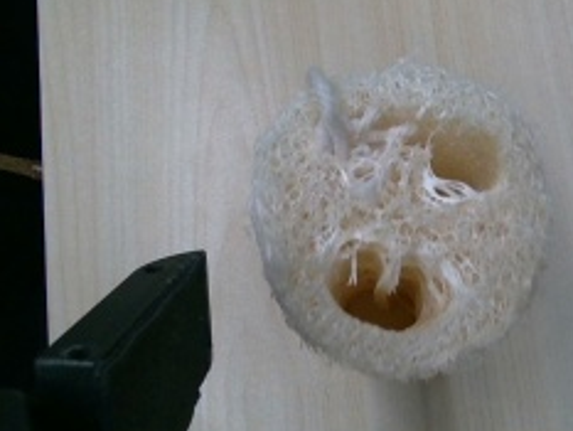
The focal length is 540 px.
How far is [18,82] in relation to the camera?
1.096 ft

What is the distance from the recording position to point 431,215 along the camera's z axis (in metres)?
0.102

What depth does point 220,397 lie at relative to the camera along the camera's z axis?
0.181 meters

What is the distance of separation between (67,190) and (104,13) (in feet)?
0.230

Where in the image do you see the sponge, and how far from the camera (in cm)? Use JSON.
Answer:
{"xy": [402, 213], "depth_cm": 10.2}

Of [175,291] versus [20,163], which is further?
[20,163]

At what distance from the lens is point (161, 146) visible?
0.204m

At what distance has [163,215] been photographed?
19.8 cm

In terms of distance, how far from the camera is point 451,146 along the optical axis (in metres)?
0.103

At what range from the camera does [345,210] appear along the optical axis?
0.101 metres

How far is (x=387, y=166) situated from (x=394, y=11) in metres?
0.116

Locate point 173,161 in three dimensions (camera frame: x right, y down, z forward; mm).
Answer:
(-40, -19, 201)

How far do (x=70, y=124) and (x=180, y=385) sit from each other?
0.155m

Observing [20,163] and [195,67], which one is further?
[20,163]

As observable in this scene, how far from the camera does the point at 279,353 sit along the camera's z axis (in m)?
0.180

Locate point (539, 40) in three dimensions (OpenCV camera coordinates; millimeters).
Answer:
(90, -62, 183)

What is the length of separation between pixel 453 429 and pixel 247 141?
4.77 inches
